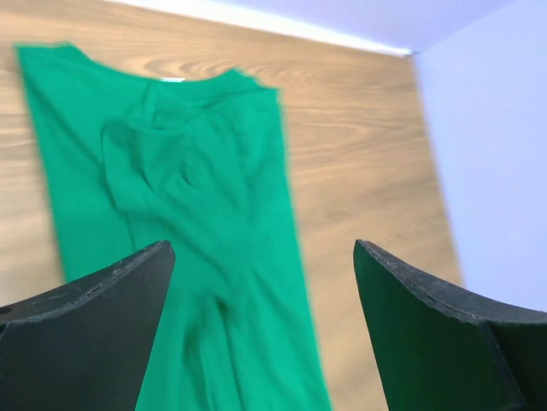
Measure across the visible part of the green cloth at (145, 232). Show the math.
True size ≈ 23.3 cm
Opposite edges: (60, 247), (291, 207)
Apparent size = √((291 − 60)² + (247 − 207)²) = 234 px
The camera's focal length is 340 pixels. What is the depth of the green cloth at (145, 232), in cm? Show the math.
Depth = focal length × true size / apparent size = 340 × 23.3 / 234 = 33.9 cm
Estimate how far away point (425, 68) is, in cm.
63.2
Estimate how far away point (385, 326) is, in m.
0.108
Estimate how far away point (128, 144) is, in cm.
29.7
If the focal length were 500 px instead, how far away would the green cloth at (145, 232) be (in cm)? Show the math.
Depth = focal length × true size / apparent size = 500 × 23.3 / 234 = 49.8 cm
